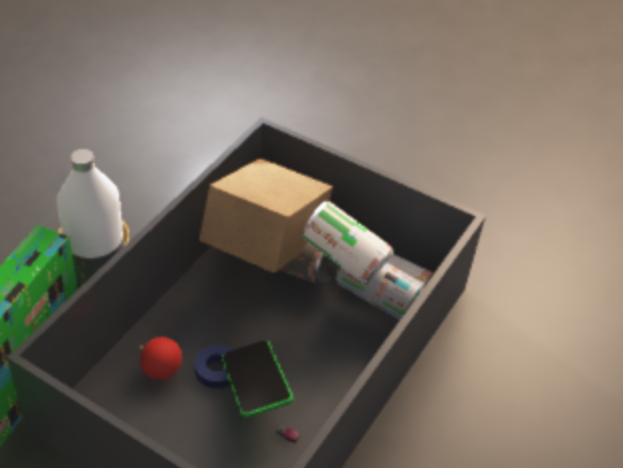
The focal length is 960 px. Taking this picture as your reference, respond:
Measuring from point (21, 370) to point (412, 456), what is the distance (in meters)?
0.550

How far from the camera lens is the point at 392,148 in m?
1.819

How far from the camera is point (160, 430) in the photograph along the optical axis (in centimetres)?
135.4

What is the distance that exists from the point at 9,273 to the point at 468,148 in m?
0.928

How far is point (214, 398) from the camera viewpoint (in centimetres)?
139.9

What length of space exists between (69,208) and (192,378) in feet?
1.032

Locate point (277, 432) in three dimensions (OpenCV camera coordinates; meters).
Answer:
(-0.049, 0.281, 1.364)

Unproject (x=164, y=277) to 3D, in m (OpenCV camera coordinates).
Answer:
(-0.231, 0.068, 1.503)

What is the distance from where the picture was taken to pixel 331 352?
58.06 inches

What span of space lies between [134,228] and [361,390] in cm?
57.4

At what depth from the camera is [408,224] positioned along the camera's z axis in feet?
5.080

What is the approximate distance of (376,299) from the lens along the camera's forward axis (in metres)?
1.451

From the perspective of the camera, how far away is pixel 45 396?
4.026 ft

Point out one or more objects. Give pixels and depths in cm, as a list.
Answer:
- can (347,243): 139.2 cm

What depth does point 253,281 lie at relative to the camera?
1.562 meters
